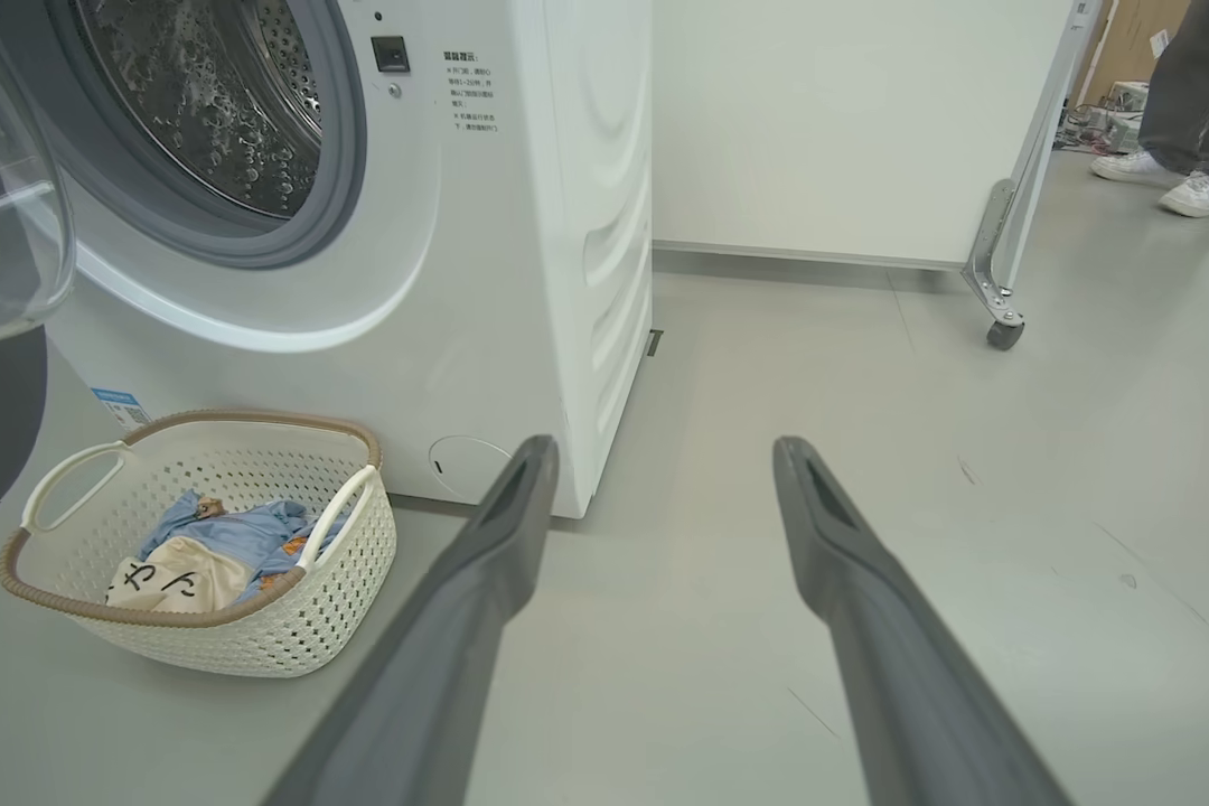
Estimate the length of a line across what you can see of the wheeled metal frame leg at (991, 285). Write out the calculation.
True span ≈ 25.9 cm
Endpoints: (987, 200), (995, 346)
Span in pixels = √((995 − 987)² + (346 − 200)²) = 146 px
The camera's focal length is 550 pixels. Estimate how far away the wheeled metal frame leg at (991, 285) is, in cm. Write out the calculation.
Depth = focal length × true span / span in pixels = 550 × 25.9 / 146 = 97.6 cm
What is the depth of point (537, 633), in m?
0.548
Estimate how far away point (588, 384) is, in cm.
57.8
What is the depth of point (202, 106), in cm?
56.7
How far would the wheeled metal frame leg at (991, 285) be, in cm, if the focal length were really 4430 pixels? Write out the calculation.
Depth = focal length × true span / span in pixels = 4430 × 25.9 / 146 = 785.9 cm
